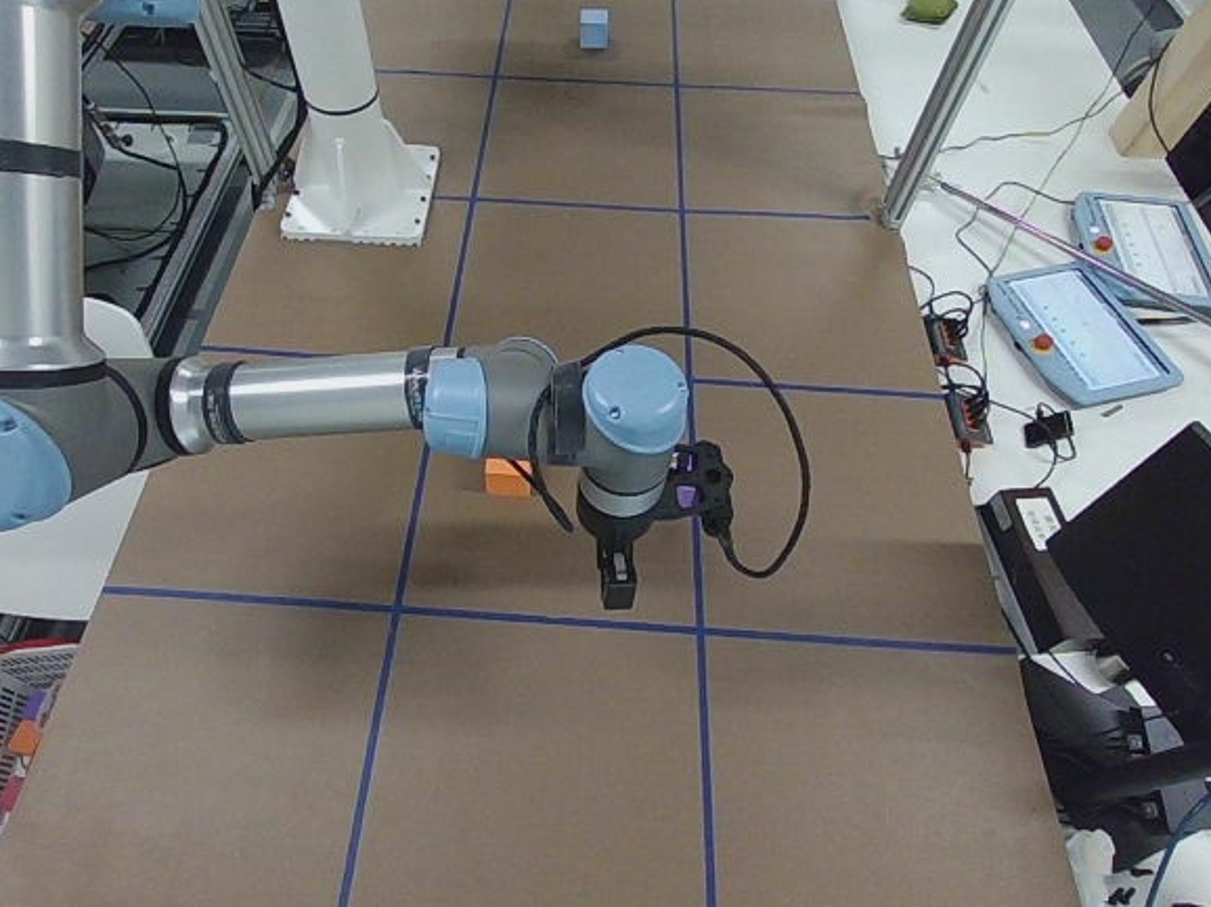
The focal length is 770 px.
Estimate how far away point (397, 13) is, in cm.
186.2
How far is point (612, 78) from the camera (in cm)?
171.2
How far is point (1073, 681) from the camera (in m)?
1.041
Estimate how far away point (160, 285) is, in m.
2.309
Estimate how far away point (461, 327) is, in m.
1.295
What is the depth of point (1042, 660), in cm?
107.7
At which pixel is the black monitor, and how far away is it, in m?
(1121, 725), 0.987 m
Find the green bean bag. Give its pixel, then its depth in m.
(927, 5), 2.018 m
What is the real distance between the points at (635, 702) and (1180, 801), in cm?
67.7
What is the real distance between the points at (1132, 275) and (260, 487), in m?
1.610
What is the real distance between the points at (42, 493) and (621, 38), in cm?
160.9
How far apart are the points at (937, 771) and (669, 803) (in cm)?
32.0
